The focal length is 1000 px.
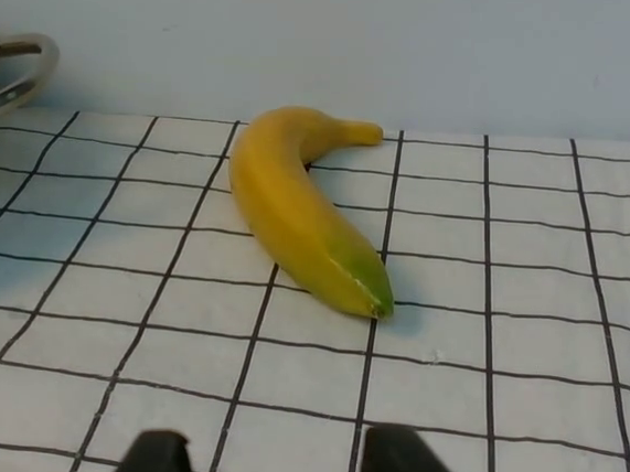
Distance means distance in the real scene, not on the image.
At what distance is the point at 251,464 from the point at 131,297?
0.372 ft

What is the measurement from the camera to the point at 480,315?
436 millimetres

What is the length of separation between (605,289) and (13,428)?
0.261 metres

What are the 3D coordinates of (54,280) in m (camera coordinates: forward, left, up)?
(0.445, 0.118, -0.020)

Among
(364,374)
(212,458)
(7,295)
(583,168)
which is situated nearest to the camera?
(212,458)

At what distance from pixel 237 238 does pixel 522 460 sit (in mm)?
178

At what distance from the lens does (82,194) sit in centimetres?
50.9

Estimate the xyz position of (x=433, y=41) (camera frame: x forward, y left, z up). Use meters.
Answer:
(0.554, -0.064, 0.106)

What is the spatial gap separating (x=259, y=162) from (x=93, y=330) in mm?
117

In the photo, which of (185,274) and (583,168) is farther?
(583,168)

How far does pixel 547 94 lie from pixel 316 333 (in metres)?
0.229

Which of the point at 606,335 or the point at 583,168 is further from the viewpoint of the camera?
the point at 583,168

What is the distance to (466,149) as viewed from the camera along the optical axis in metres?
0.568

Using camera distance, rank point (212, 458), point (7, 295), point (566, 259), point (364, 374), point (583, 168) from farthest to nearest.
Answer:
point (583, 168)
point (566, 259)
point (7, 295)
point (364, 374)
point (212, 458)

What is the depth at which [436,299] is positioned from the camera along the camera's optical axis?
0.444 meters

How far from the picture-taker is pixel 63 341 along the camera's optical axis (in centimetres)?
40.9

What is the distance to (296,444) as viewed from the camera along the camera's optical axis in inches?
14.35

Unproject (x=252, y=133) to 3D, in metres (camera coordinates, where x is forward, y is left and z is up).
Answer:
(0.503, 0.032, 0.052)

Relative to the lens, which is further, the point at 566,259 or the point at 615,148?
the point at 615,148

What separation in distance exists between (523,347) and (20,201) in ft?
0.841

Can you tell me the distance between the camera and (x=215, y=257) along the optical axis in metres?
0.465

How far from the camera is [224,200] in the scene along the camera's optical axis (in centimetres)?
50.9

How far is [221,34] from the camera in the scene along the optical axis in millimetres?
559
